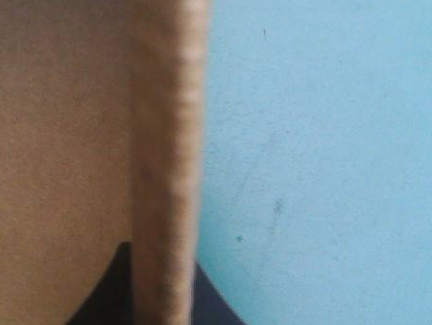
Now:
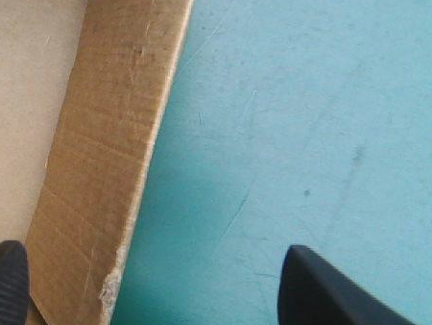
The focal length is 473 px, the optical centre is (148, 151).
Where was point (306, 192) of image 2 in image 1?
[239, 238]
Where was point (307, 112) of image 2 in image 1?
[235, 175]
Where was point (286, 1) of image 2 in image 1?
[213, 98]
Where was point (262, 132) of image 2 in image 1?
[203, 192]
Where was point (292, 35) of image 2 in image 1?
[219, 121]
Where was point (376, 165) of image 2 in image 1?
[293, 213]
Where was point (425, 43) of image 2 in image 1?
[318, 121]
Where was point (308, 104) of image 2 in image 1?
[236, 169]
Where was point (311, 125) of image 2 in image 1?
[239, 185]
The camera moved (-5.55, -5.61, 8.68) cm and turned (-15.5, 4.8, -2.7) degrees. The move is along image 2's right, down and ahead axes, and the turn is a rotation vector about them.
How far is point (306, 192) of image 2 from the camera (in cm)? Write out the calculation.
Match in image 1: (239, 238)
Lens distortion: small
Corrected for the turn = (239, 238) rotated by (15.5, -4.8, 2.7) degrees = (196, 112)
Disparity in x = 196 - 306 = -110 px
Pixels from centre = 196 - 148 = 48 px
Depth = (focal length * move right - pixels from centre * move ahead) / disparity = (473 * (-5.55) - 48 * 8.68) / (-110) = (-2625.15 - 416.64) / (-110) = -3041.79 / (-110) = 27.7 cm
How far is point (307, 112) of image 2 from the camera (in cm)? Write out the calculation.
Match in image 1: (235, 175)
Lens distortion: small
Corrected for the turn = (235, 175) rotated by (15.5, -4.8, 2.7) degrees = (198, 49)
Disparity in x = 198 - 307 = -109 px
Pixels from centre = 198 - 148 = 50 px
Depth = (focal length * move right - pixels from centre * move ahead) / disparity = (473 * (-5.55) - 50 * 8.68) / (-109) = (-2625.15 - 434) / (-109) = -3059.15 / (-109) = 28.1 cm
